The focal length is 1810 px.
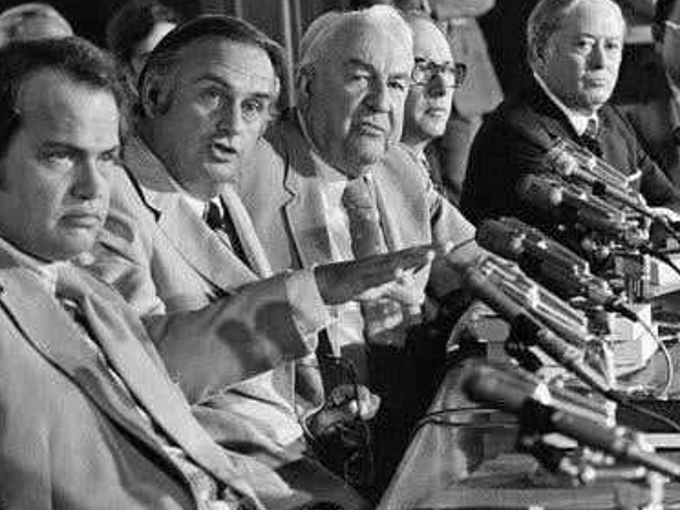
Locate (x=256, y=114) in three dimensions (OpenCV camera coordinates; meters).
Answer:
(-0.13, -0.22, 2.85)

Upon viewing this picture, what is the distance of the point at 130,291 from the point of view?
251 cm

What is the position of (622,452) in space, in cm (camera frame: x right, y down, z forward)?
(22, 16, 143)

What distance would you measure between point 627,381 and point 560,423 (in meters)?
1.13

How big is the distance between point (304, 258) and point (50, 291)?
3.97 feet

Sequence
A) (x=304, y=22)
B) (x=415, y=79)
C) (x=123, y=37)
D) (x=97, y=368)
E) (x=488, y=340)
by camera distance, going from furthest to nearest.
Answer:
(x=304, y=22), (x=123, y=37), (x=415, y=79), (x=488, y=340), (x=97, y=368)

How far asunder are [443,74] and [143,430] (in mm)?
2486

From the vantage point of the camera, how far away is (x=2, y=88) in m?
2.07

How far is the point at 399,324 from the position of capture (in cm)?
336

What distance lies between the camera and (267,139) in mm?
3392

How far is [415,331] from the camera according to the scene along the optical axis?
3.40 meters

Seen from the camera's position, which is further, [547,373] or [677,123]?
[677,123]

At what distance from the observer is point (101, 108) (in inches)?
83.0

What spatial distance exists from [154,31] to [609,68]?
1557 mm

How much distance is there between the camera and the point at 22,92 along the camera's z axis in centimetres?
207

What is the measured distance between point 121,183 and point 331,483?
1.76 ft

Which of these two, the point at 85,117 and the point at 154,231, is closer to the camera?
the point at 85,117

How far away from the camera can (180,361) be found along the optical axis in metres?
2.43

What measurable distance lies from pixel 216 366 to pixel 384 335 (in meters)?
0.90

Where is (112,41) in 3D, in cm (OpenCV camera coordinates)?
(-69, -64, 547)

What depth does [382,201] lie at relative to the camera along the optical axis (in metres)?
3.51

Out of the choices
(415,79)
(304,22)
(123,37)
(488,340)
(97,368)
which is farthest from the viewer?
(304,22)

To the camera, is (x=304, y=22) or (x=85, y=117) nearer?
(x=85, y=117)
